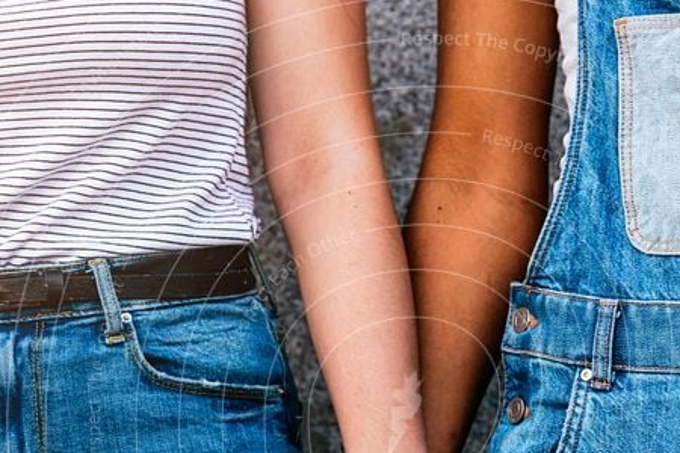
> Looking at this photo, what's the depth of the jeans front pocket at (532, 440) in centimetres?
Depth: 113.5 centimetres.
> What depth would a depth sensor at the camera report for the jeans belt loop at (603, 345) in centimetres?
It's 111.3 centimetres away.
> How far does the jeans belt loop at (603, 345) extend at its longest in centimetres?
I make the jeans belt loop at (603, 345) about 5.2 centimetres.
> Could you tell me the width of the jeans belt loop at (603, 345) in centimetres?
Best guess: 1.1 centimetres.
